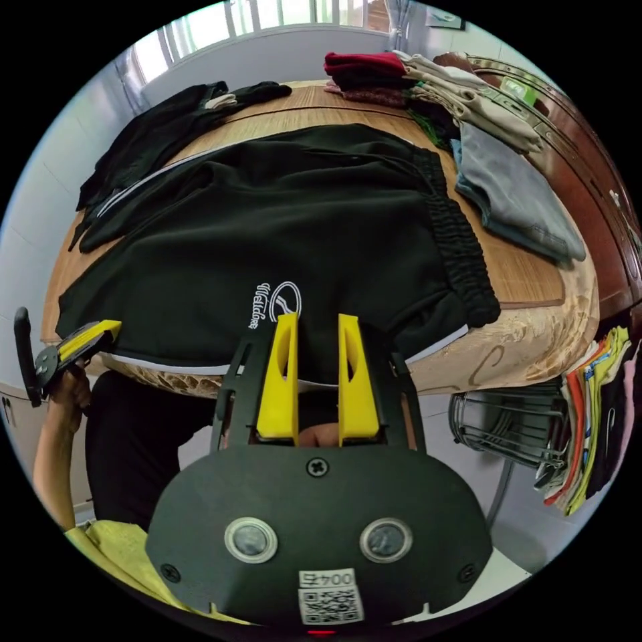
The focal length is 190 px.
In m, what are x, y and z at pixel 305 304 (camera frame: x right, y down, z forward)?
(-0.013, -0.017, 0.156)

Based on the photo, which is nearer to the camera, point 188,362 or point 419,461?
point 419,461

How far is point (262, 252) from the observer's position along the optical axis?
161 mm

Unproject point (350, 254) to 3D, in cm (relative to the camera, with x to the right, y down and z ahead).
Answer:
(2.7, -6.2, 15.8)

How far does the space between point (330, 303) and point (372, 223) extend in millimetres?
88

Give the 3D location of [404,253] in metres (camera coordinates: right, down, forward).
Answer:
(0.077, -0.065, 0.153)

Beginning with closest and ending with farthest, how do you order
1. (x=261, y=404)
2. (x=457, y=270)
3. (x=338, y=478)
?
(x=338, y=478), (x=261, y=404), (x=457, y=270)

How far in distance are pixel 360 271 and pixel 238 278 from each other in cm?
11.2

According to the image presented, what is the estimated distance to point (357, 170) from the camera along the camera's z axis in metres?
0.175

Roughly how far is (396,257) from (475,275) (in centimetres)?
8.1

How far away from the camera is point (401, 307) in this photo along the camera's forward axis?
0.145 meters

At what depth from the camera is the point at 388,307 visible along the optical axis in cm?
14.8

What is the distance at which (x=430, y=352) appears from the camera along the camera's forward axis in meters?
0.136

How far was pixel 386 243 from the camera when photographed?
0.157m

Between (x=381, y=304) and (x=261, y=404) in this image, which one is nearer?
(x=261, y=404)

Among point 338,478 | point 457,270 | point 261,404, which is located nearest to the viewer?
point 338,478

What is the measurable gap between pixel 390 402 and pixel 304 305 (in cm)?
10.8

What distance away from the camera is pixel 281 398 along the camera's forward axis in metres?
0.069

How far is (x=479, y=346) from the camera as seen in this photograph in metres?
0.158

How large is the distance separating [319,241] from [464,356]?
188mm

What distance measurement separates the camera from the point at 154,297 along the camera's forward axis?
171mm

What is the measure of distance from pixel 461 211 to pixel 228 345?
0.904 feet
